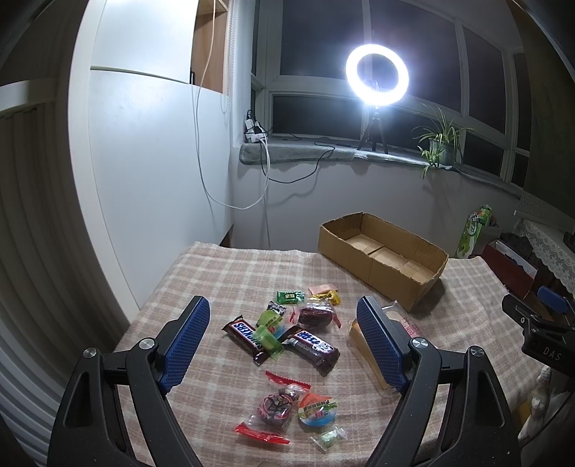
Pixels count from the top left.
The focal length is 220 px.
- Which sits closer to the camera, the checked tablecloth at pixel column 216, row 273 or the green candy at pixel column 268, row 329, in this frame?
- The green candy is in front.
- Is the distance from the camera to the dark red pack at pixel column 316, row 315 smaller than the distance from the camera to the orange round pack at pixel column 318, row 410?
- no
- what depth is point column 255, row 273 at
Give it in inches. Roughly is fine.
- That's 17in.
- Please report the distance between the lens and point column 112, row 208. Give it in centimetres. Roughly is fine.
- Estimated at 25cm.
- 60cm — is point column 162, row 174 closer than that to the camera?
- yes
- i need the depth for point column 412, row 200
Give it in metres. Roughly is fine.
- Roughly 0.80m.
